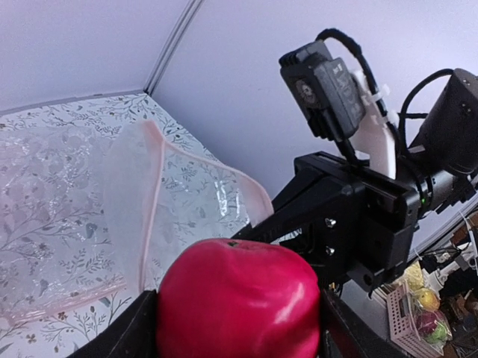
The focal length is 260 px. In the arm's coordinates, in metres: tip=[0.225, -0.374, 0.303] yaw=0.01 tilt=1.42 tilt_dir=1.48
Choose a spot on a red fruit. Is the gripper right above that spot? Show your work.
Red fruit: at (237, 298)
Spot straight below the gripper: (237, 304)
Error right in the picture: about -0.012 m
Error up in the picture: about -0.009 m (as if seen from straight overhead; perspective puts the point's pixel above the landing spot)
Picture right, in the arm's axes = (cos(yaw), sin(yaw)) = (cos(0.01), sin(0.01)) = (1.000, 0.010)
Picture up, in the arm's axes = (-sin(yaw), cos(yaw)) = (-0.010, 1.000)
Move = error right * picture right + error up * picture up = -0.012 * (1.000, 0.010) + (-0.009) * (-0.010, 1.000) = (-0.012, -0.009) m
New position = tip + move = (0.225, -0.374) + (-0.012, -0.009) = (0.213, -0.383) m
Length of the move = sqrt((-0.012)^2 + (-0.009)^2) = 0.015 m
Lined up (within 0.02 m)? 0.015 < 0.02, so yes
